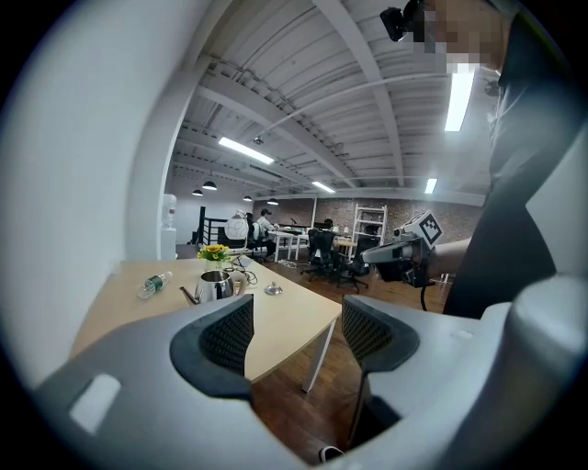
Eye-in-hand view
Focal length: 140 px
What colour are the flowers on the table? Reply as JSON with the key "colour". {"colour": "yellow"}
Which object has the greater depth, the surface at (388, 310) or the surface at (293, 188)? The surface at (293, 188)
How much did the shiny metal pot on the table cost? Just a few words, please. Can't tell from the photo.
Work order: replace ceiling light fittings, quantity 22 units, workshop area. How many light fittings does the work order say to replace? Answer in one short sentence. The work order says to replace 22 units.
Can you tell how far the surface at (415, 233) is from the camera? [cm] 23.6 cm
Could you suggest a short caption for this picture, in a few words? Gripper's view of an open-plan office
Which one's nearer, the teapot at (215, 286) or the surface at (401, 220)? The teapot at (215, 286)
